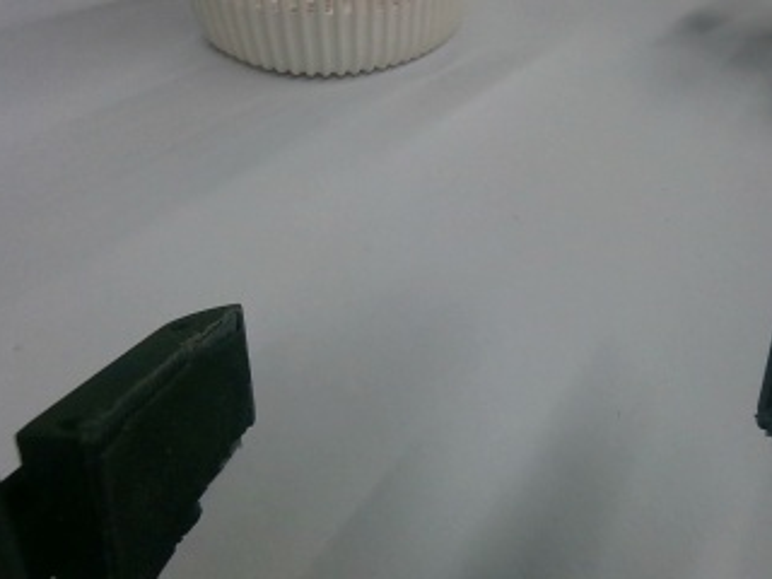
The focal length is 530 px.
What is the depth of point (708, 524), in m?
0.137
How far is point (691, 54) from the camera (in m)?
0.323
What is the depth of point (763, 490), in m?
0.145
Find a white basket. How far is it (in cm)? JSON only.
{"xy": [300, 37], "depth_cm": 23.6}
